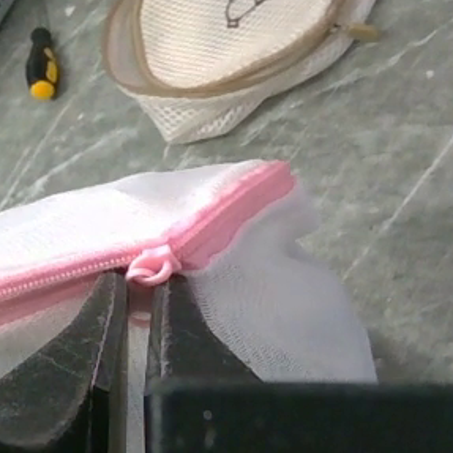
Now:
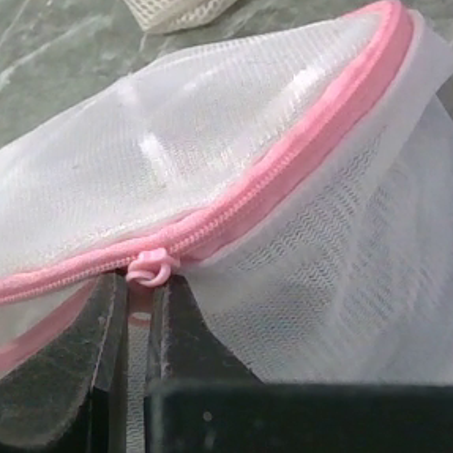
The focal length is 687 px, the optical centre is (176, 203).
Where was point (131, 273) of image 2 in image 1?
moved
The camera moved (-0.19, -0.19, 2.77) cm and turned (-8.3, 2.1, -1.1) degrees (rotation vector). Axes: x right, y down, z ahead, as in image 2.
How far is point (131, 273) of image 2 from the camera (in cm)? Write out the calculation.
In image 1: it moved, so can't triangulate
Depth by eye ≈ 13.6 cm
